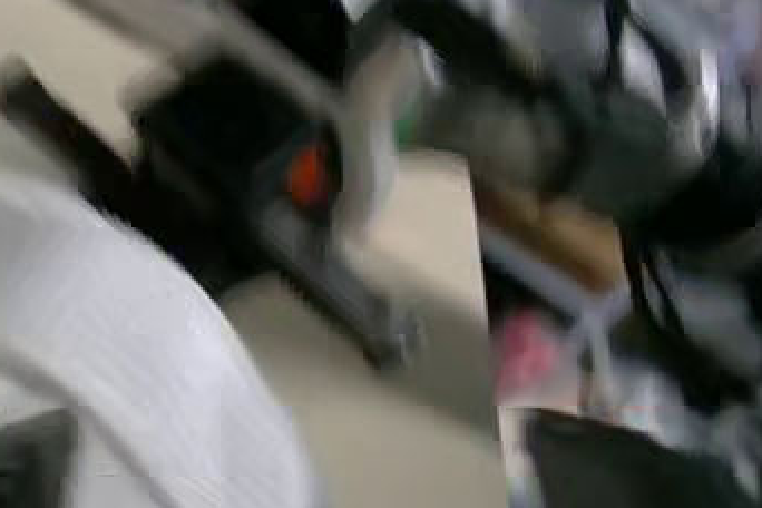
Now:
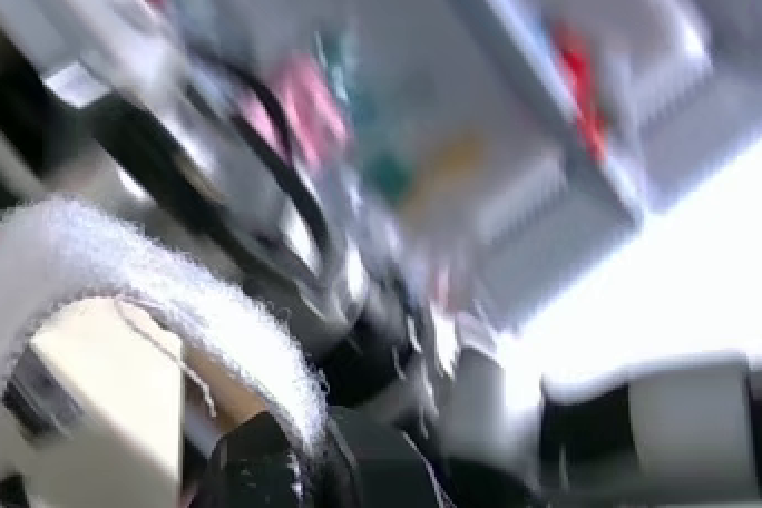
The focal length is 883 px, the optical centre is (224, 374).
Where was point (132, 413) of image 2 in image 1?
[434, 261]
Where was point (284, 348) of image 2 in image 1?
moved
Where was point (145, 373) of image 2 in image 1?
[441, 213]
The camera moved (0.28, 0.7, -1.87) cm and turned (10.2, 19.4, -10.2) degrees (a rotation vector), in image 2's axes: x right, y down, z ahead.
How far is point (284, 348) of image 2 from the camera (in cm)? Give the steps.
Same point in image 1: it moved, so can't triangulate
Estimated depth ~ 8.2 cm
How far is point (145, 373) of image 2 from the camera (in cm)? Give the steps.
Same point in image 1: (441, 213)
Lens distortion: small
Corrected for the turn = (441, 213) rotated by (-10.2, -19.4, 10.2) degrees = (148, 388)
Disparity in y = 388 - 373 = 15 px
Pixels from centre = 388 - 374 = 14 px
Depth = (focal length * move down - pixels from centre * move ahead) / disparity = (883 * 0.7 - 14 * (-1.87)) / 15 = (618.1 - (-26.18)) / 15 = 644.28 / 15 = 43.0 cm
